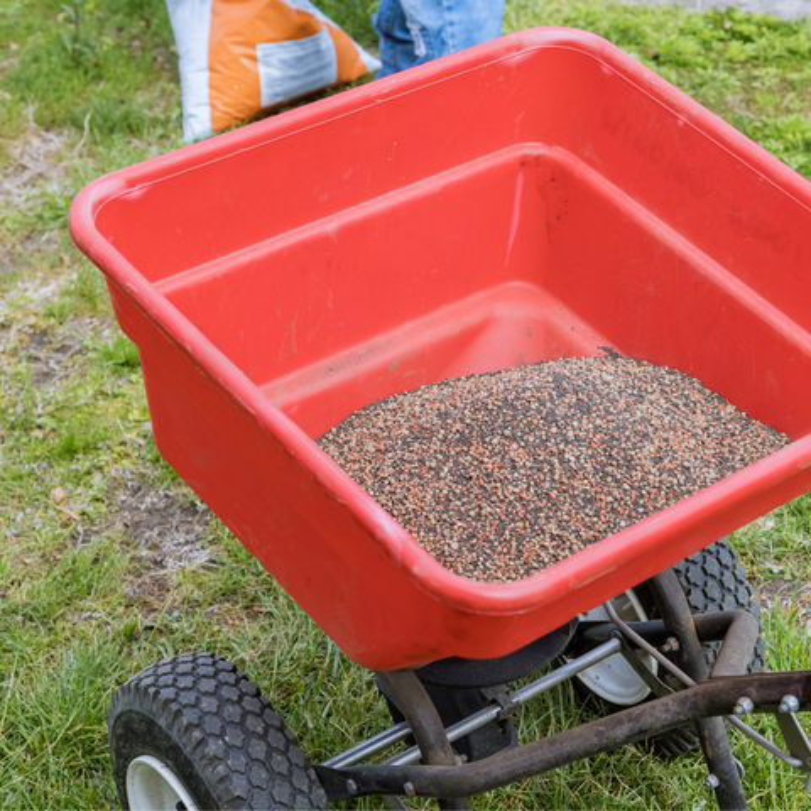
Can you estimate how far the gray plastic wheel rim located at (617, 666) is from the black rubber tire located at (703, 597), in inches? Approximately 6.8 in.
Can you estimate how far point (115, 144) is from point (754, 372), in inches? Approximately 56.9 in.
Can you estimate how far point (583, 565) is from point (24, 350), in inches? Approximately 52.6 in.
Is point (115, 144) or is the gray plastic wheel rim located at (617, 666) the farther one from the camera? Point (115, 144).
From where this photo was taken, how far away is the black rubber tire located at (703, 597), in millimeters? Approximately 1745 mm.
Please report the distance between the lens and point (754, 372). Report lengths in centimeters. Approximately 166.4 cm.
